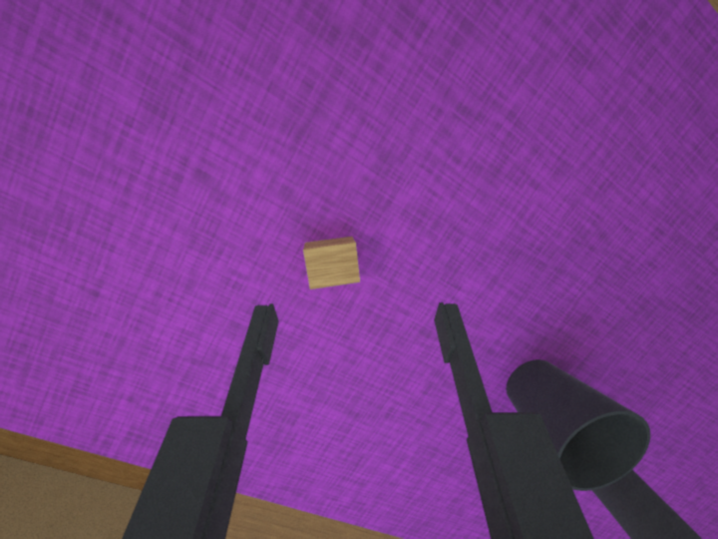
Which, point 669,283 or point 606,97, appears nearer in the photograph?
point 606,97

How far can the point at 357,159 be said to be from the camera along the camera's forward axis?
0.749ft

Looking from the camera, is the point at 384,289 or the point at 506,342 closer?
the point at 384,289

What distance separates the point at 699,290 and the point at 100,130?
56.2cm

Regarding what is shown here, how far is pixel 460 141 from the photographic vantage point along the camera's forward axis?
9.21 inches

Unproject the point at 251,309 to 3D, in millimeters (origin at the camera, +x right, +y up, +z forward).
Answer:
(-93, -35, 254)

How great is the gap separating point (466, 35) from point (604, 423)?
35.2 centimetres

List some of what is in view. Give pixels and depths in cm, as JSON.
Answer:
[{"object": "cup", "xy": [573, 410], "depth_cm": 23.8}, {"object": "block", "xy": [331, 263], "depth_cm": 22.4}]

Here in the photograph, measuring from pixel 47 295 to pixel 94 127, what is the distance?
13.7cm

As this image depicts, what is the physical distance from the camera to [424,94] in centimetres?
22.1

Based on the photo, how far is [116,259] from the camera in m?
0.228

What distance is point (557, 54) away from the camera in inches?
8.82

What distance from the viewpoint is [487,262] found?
269 millimetres

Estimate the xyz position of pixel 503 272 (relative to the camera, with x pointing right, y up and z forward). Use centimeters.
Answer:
(13.5, -0.3, 27.4)

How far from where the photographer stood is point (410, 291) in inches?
10.56

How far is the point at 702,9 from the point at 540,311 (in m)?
0.266

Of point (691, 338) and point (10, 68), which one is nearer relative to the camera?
point (10, 68)

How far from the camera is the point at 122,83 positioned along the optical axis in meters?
0.196
